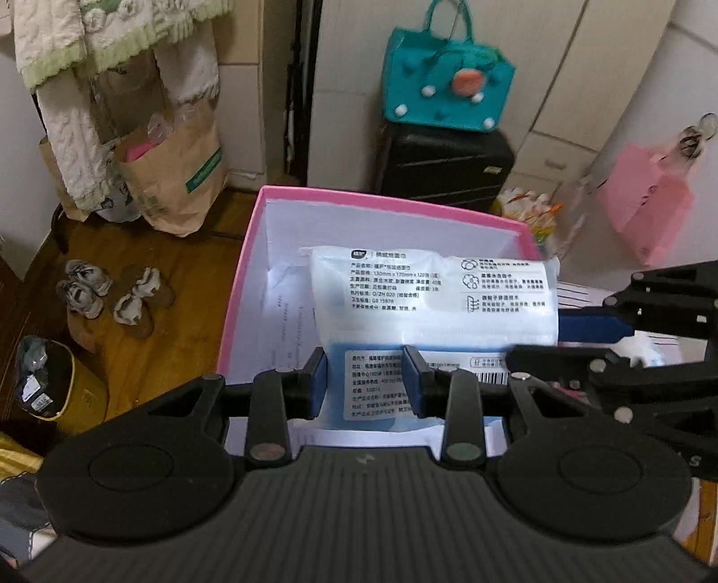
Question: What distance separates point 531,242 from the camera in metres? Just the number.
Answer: 0.235

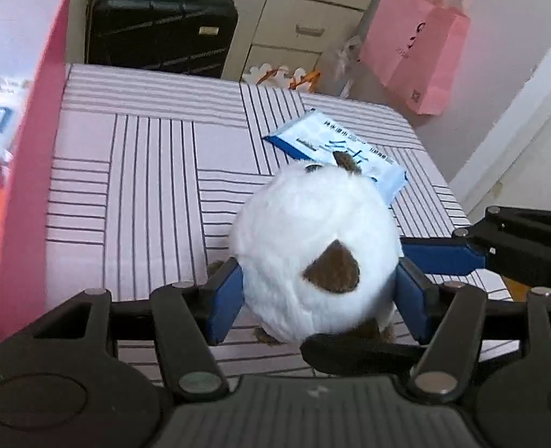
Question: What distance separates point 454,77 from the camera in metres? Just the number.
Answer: 0.840

